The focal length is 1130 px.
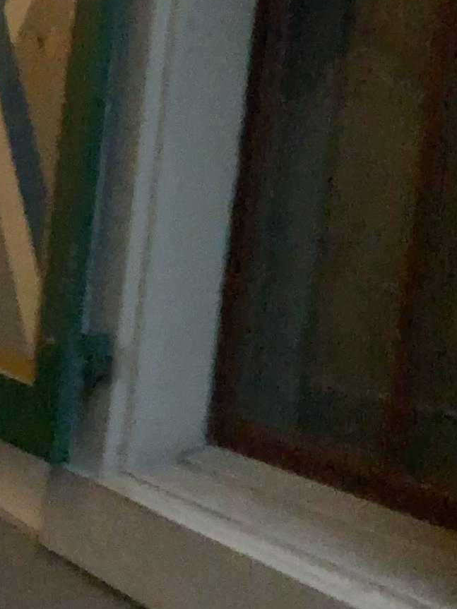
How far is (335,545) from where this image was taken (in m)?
1.62

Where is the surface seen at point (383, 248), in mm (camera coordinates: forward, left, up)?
(1824, -250, 90)

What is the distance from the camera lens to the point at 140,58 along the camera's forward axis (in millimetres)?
1950

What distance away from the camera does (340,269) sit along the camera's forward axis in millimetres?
1902

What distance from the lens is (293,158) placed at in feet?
7.11

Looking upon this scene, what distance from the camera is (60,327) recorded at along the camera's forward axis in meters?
1.96

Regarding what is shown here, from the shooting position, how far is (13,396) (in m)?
2.15

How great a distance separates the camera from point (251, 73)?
7.00 ft

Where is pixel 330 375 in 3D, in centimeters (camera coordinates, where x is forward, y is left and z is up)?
(190, -17, -12)

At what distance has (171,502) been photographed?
5.99 feet

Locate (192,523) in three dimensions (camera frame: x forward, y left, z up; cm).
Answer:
(174, 6, -34)

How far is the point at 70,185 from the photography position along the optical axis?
199cm
